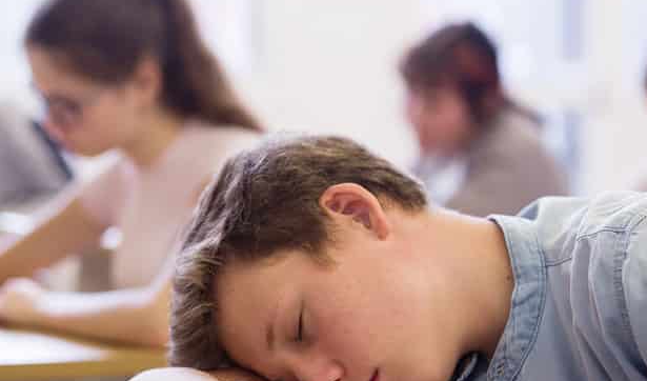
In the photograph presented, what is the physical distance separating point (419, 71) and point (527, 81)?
2.89m

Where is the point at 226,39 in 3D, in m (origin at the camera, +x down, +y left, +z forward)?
(-0.60, 0.38, 5.83)

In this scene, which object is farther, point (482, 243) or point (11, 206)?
point (11, 206)

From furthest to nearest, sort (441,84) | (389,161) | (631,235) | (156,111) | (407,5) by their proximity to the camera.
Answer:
(407,5)
(441,84)
(156,111)
(389,161)
(631,235)

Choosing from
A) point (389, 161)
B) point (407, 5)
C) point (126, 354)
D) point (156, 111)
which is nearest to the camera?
point (389, 161)

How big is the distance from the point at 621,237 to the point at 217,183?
1.11ft

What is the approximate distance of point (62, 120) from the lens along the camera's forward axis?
231 cm

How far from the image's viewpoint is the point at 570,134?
21.5ft

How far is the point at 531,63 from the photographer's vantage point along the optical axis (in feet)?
21.1

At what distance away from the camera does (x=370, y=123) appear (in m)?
6.07

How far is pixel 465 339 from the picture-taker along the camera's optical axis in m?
1.12

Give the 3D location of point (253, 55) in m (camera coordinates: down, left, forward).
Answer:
(-0.54, 0.28, 5.91)

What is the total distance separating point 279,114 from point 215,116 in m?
3.49

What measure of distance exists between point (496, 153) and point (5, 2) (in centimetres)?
251

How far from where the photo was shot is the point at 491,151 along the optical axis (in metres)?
3.48

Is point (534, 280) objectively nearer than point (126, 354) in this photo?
Yes

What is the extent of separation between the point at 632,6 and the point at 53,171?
3391 millimetres

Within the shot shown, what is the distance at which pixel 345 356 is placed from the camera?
1.06 meters

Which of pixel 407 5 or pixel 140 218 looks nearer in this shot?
pixel 140 218

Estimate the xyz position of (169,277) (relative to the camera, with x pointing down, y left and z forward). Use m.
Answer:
(0.12, 0.20, 1.95)

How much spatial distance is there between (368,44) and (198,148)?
3794mm

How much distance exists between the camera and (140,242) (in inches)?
94.6

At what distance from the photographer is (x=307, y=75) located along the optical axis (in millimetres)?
5954
